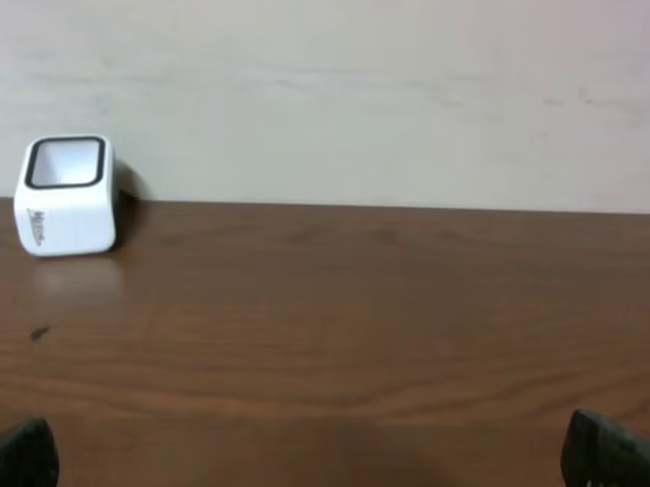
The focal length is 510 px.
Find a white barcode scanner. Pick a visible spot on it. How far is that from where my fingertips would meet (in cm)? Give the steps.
Where the fingertips would meet: at (299, 460), depth ≈ 9.5 cm
White barcode scanner: at (65, 186), depth ≈ 47.6 cm
Forward = object depth − fingertip depth = 47.6 − 9.5 = 38.1 cm
Right of the fingertips ≈ -22.3 cm
Down from the fingertips ≈ -11.9 cm
Distance = √(forward² + right² + down²) = √(38.1² + (-22.3)² + (-11.9)²) = 45.7 cm
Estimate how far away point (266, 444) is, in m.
0.301
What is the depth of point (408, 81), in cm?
54.0
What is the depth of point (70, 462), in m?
0.287
